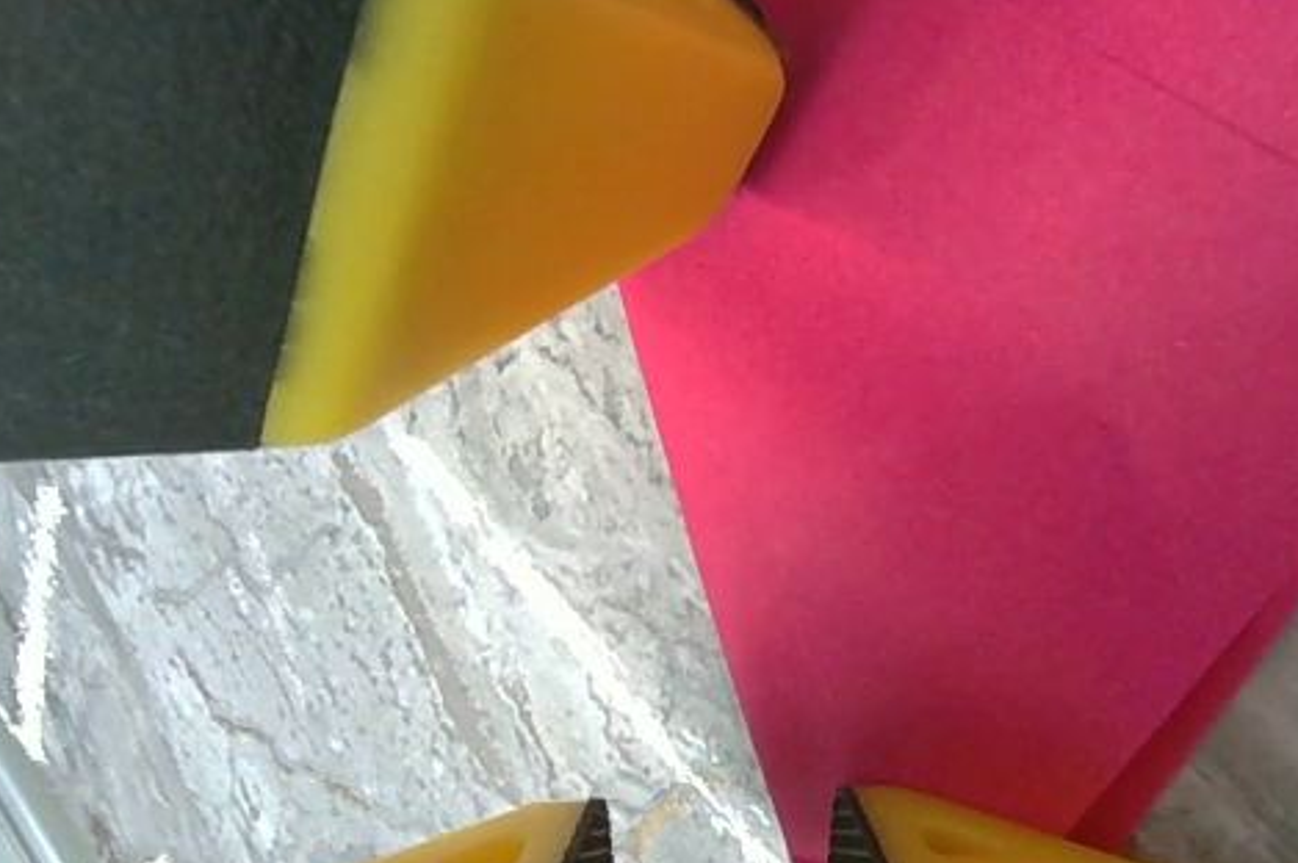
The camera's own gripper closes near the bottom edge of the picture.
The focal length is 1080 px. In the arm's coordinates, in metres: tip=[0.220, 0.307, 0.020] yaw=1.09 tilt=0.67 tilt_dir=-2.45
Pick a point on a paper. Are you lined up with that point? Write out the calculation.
Paper: pixel (1036, 372)
Going straight down, the gripper lands at: (778, 801)
Error right in the picture ≈ 0.023 m
Error up in the picture ≈ 0.042 m
Picture right, in the arm's axes = (cos(yaw), sin(yaw)) = (cos(1.09), sin(1.09)) = (0.462, 0.887)
Picture up, in the arm's axes = (-sin(yaw), cos(yaw)) = (-0.887, 0.462)
Move = error right × picture right + error up × picture up = 0.023 × (0.462, 0.887) + 0.042 × (-0.887, 0.462) = (-0.027, 0.040) m
Goal = tip + move = (0.220, 0.307) + (-0.027, 0.040) = (0.193, 0.347) m
Distance to move = √((-0.027)² + 0.040²) = 0.048 m
Lined up (within 0.02 m)? 0.048 ≥ 0.02, so no
